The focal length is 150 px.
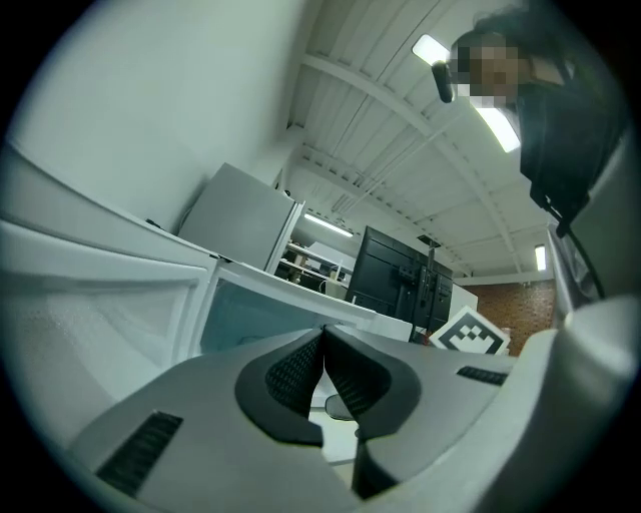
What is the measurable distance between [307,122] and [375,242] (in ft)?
6.12

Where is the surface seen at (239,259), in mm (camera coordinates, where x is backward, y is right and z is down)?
(-737, -434, 21)

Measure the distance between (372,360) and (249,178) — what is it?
98.2 cm

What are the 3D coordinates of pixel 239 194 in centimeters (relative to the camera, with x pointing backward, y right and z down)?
(-75.1, -46.1, -33.7)

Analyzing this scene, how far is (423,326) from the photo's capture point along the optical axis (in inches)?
42.83

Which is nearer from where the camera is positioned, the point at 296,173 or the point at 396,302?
the point at 396,302

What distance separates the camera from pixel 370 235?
129.4 cm

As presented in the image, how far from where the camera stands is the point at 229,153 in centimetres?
84.3

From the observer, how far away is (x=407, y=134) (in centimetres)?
138.6

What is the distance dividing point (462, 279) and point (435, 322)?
14.606 feet

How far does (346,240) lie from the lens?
424.3cm

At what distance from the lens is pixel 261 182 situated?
814 millimetres

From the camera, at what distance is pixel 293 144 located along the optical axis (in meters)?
1.67

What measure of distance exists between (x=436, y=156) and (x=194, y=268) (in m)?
2.46

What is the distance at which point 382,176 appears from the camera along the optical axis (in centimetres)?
218.4

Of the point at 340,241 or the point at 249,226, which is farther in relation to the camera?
the point at 340,241

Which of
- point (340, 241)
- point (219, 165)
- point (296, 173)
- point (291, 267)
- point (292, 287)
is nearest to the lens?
point (292, 287)

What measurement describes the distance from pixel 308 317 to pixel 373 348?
1.457 ft

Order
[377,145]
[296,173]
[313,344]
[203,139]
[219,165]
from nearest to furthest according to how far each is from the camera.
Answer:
[313,344] → [203,139] → [219,165] → [377,145] → [296,173]

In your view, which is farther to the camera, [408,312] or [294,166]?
[294,166]

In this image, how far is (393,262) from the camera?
1.25 meters

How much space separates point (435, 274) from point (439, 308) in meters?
0.33

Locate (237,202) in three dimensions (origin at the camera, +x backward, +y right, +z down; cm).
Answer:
(-74.5, -46.5, -28.8)
